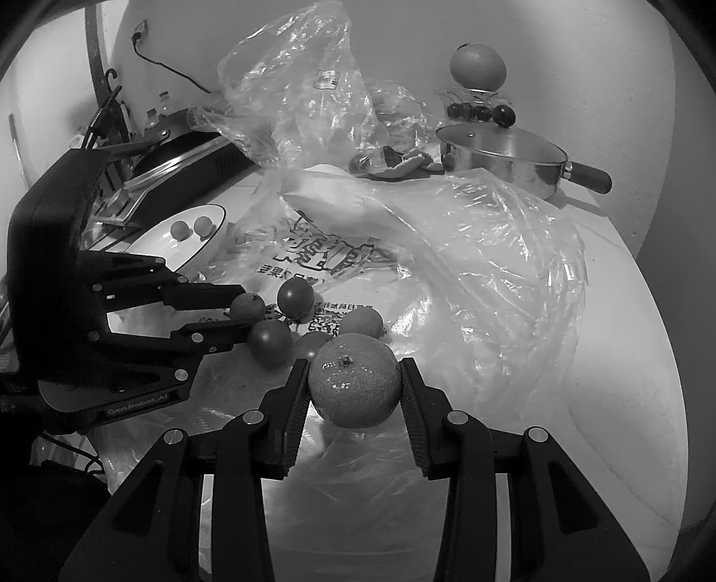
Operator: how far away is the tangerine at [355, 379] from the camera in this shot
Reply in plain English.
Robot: The depth is 9.6 cm.
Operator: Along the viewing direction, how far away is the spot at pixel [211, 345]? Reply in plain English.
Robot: Roughly 13.9 cm.
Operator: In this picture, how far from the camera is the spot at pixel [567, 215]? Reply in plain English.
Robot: Depth: 24.7 cm.
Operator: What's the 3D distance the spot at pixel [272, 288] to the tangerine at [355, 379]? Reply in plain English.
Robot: About 14.1 cm apart.
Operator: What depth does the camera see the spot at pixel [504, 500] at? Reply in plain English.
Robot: It's 8.8 cm away.
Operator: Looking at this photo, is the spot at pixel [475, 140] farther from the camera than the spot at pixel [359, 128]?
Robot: No.
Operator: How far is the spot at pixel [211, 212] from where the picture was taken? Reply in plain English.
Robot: Roughly 28.6 cm.
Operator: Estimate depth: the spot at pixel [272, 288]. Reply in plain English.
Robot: Depth: 21.6 cm.
